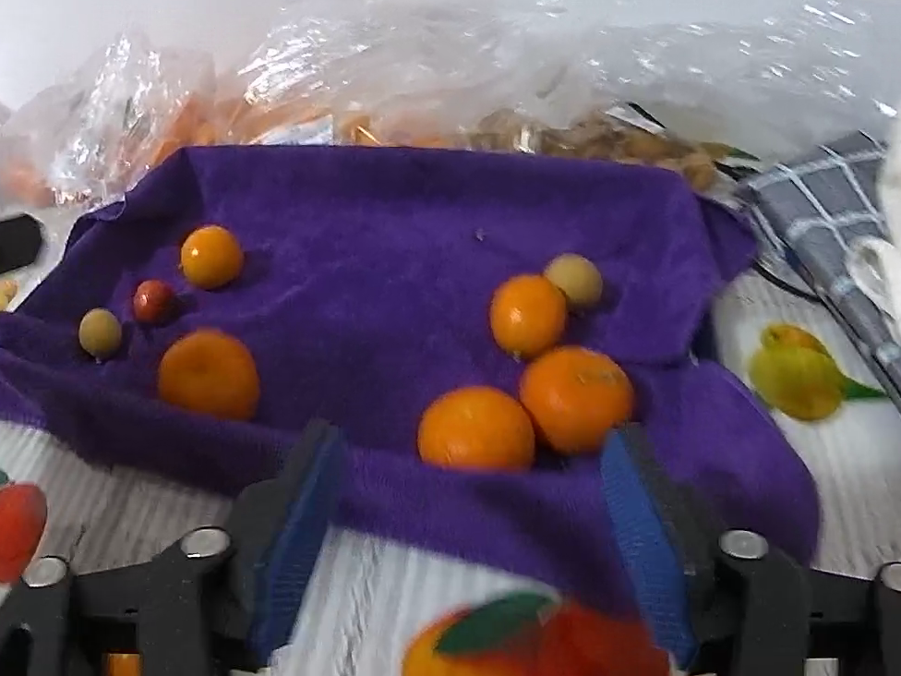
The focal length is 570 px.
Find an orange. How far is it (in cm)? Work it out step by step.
Pixel: (572, 391)
Edges: (539, 431), (610, 360)
Apparent size = sqrt((610 - 539)^2 + (431 - 360)^2) = 100 px
Actual size: about 3.6 cm
Depth = focal length * actual size / apparent size = 570 * 3.6 / 100 = 20.5 cm
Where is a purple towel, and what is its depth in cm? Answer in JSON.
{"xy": [378, 253], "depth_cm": 30.3}
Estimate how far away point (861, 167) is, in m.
0.281
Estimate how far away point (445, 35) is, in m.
0.357
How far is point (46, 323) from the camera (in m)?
0.232
